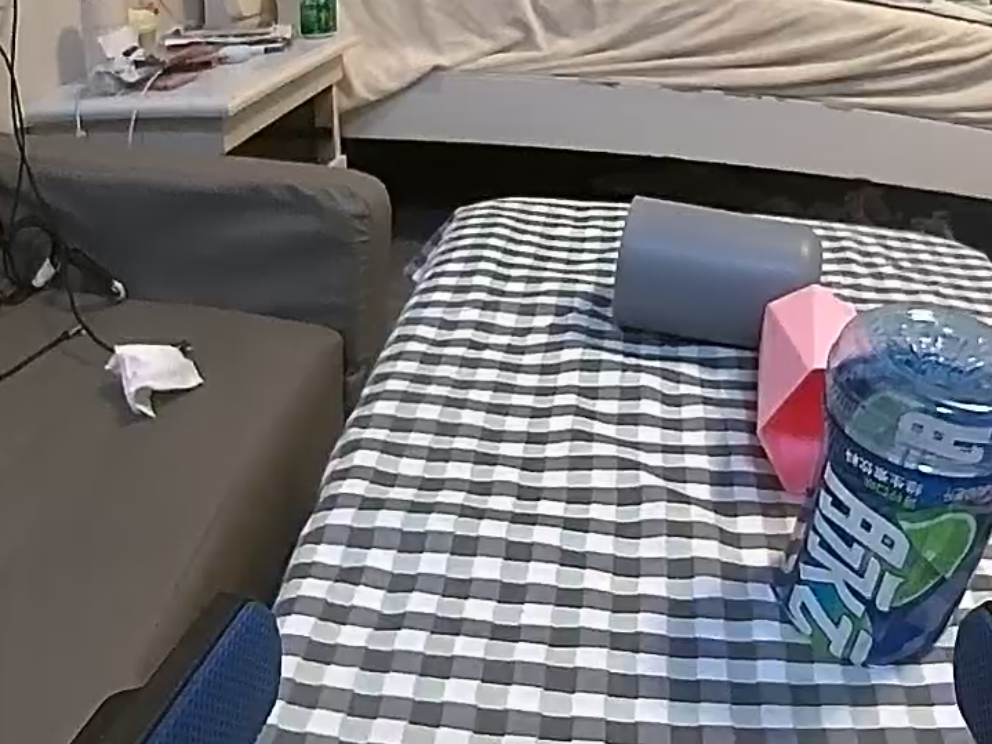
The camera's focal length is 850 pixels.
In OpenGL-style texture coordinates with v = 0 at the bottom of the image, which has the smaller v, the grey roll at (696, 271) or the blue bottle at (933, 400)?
the blue bottle

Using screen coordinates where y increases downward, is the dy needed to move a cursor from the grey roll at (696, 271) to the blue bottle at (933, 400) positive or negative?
positive

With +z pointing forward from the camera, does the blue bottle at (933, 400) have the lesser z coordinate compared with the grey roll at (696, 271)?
yes

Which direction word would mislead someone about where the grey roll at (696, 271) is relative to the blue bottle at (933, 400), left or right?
right

